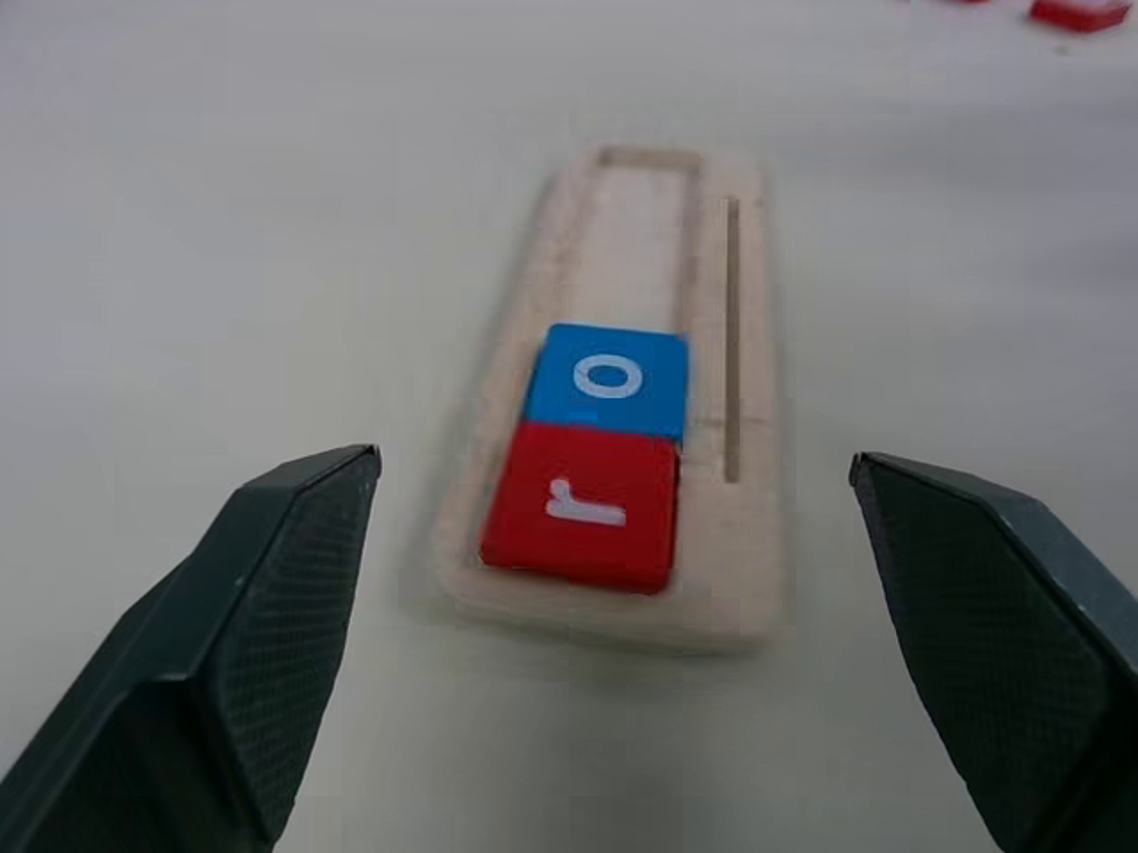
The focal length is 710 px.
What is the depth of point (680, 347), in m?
0.164
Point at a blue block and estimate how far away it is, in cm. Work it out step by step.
Pixel: (617, 381)
Endpoints: (536, 367), (686, 389)
Size in pixels = √((686 − 536)² + (389 − 367)²) = 152 px
Real size ≈ 3.4 cm
Depth = focal length × real size ÷ size in pixels = 710 × 3.4 ÷ 152 = 15.9 cm
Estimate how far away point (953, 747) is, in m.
0.076
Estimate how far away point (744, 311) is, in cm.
18.7
